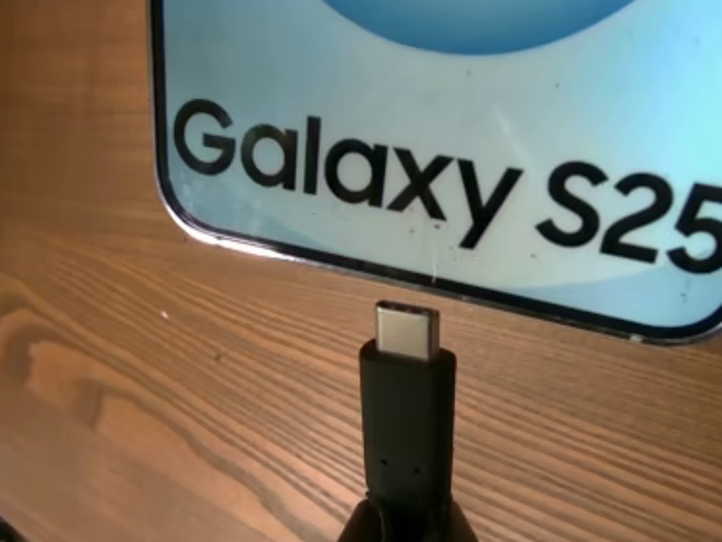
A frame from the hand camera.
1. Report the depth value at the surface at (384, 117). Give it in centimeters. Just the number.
6.8
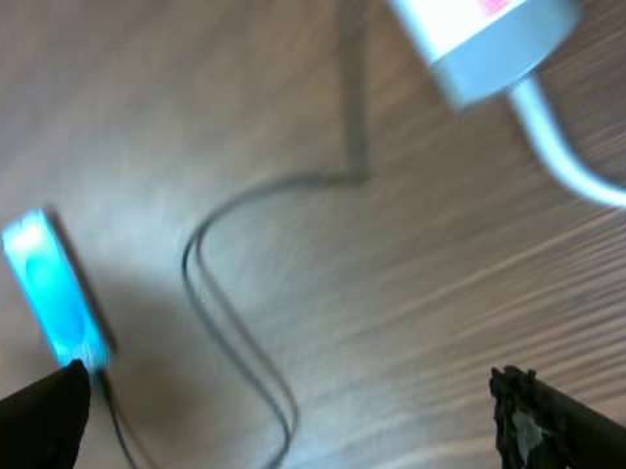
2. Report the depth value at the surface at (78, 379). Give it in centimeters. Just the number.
8.9
